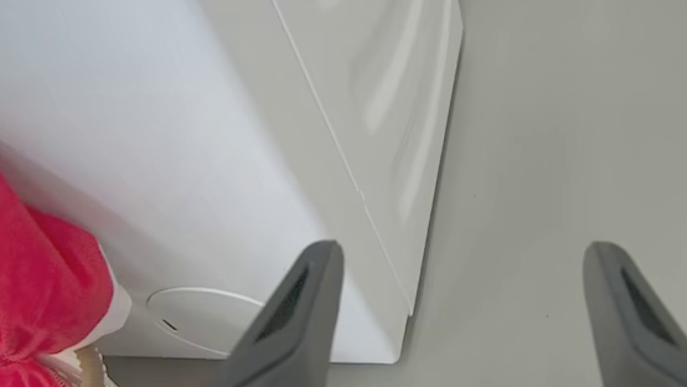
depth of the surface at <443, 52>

59.2 centimetres, roughly.

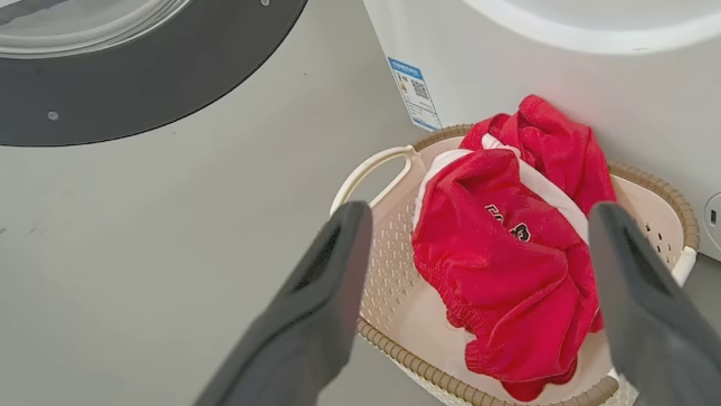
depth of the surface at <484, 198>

40.7 centimetres, roughly.

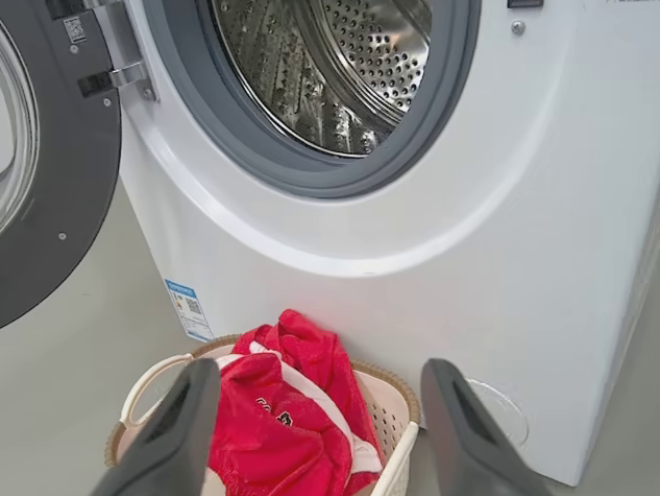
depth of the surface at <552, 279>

39.6 centimetres, roughly.

